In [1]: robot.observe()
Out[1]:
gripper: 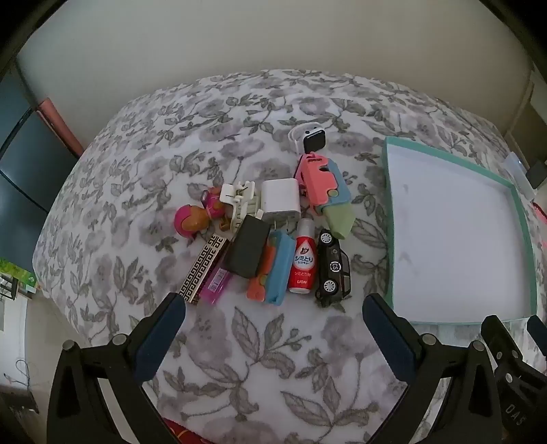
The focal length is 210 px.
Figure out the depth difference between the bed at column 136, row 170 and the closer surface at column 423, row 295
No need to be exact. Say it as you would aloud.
Fifteen centimetres.
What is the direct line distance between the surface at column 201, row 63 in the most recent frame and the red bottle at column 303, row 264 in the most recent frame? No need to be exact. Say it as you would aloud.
Sixty-three centimetres.
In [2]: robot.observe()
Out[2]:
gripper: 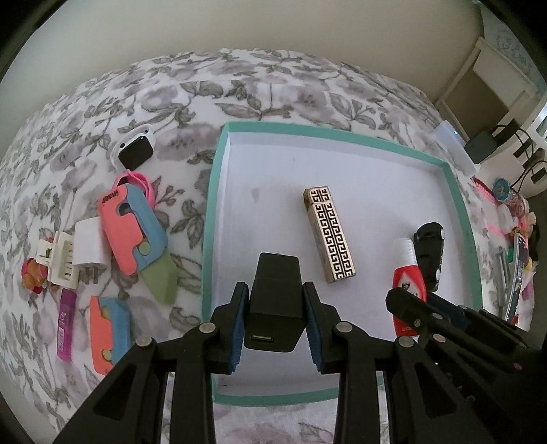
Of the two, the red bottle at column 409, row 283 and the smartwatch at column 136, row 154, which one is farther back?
The smartwatch.
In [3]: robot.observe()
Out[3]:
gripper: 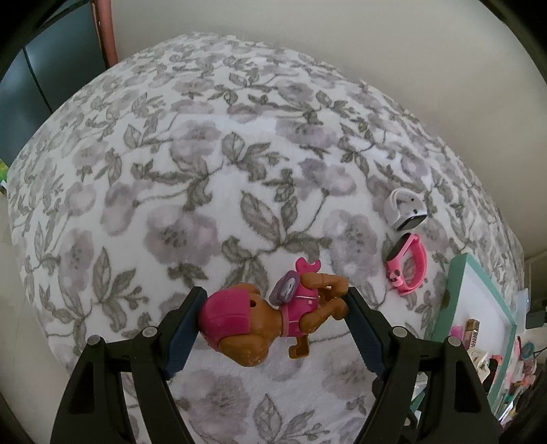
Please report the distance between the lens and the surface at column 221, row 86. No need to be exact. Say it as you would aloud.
Twenty-six centimetres.
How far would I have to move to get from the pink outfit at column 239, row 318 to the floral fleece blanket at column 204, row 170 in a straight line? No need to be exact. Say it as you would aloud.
Sixteen centimetres.
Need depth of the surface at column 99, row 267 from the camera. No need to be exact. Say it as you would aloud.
Fifteen centimetres.
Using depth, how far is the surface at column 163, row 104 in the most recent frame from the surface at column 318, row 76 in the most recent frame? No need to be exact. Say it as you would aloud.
Twenty-eight centimetres.
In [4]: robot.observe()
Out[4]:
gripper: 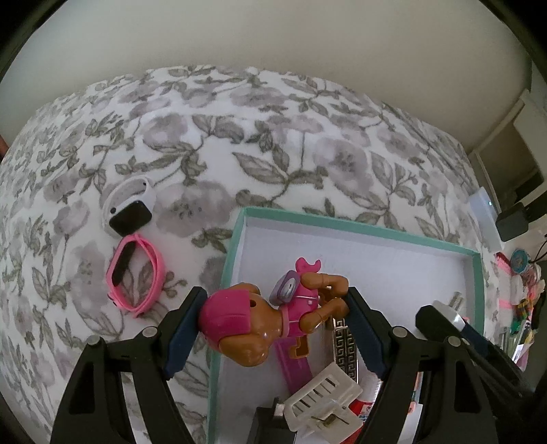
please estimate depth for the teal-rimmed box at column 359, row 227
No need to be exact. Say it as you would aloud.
Sixteen centimetres.
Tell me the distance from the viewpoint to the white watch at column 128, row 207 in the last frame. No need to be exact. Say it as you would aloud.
Fourteen centimetres.
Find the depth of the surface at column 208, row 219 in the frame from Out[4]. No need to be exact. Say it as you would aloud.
Seventeen centimetres.
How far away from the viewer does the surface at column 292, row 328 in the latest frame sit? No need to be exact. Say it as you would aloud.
Ten centimetres.
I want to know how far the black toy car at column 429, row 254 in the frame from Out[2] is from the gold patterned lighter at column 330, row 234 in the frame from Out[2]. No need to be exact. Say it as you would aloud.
Ten centimetres.
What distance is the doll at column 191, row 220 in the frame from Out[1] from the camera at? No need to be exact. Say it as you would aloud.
Twenty-one centimetres.
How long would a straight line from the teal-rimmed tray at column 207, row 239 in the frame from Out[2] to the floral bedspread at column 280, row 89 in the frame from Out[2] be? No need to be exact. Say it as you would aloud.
Twenty-two centimetres.
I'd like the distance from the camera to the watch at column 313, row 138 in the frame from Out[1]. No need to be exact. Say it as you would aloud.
Twenty-five centimetres.
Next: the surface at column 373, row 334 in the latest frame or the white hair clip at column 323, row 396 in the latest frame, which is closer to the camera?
The surface at column 373, row 334 in the latest frame.
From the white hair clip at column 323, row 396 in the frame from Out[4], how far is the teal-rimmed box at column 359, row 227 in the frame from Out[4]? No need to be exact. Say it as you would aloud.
Thirteen centimetres.
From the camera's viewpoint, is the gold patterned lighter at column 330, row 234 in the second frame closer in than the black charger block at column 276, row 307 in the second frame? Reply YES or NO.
NO.
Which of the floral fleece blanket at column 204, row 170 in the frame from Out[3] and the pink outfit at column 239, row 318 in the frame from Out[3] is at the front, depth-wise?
The pink outfit.
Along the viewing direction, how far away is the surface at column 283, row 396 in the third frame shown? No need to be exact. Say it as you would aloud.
Fourteen centimetres.
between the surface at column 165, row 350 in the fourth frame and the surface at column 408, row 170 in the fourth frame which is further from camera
The surface at column 408, row 170 in the fourth frame.
